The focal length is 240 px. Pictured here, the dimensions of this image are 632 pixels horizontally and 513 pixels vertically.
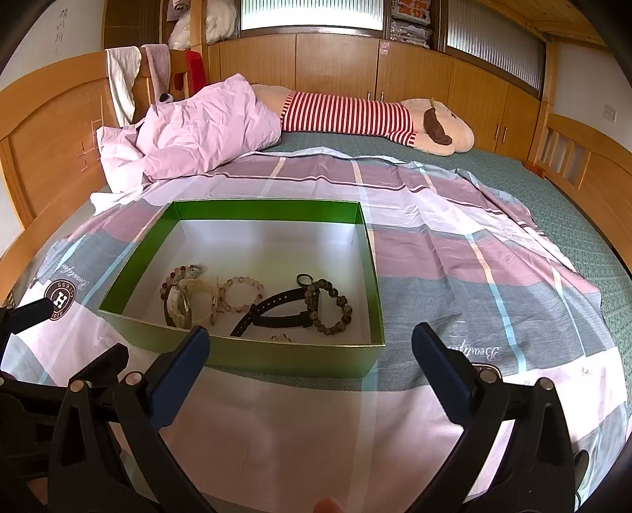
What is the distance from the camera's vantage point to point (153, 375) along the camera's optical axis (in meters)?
0.061

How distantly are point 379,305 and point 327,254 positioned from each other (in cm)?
16.0

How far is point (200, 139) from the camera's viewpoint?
1.748 feet

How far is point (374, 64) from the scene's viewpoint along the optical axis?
84.7cm

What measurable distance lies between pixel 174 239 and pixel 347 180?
0.392 m

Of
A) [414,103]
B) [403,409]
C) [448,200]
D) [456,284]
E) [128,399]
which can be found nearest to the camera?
[128,399]

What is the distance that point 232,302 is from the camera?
0.277m

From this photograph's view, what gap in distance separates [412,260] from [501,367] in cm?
20.2

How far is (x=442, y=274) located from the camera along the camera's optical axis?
31.2cm

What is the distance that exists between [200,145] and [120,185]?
0.231m

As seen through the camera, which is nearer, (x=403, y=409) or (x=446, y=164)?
(x=403, y=409)

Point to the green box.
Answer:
(241, 347)

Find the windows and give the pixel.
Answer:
(311,15)

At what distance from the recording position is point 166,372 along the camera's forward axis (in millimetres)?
64

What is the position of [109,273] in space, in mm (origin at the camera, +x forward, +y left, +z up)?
(300, 337, -27)

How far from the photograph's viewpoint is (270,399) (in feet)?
0.647

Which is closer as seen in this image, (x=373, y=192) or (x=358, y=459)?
(x=358, y=459)

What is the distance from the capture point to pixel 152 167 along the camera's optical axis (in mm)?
456

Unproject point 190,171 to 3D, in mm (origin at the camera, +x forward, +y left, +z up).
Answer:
(537, 309, 218)
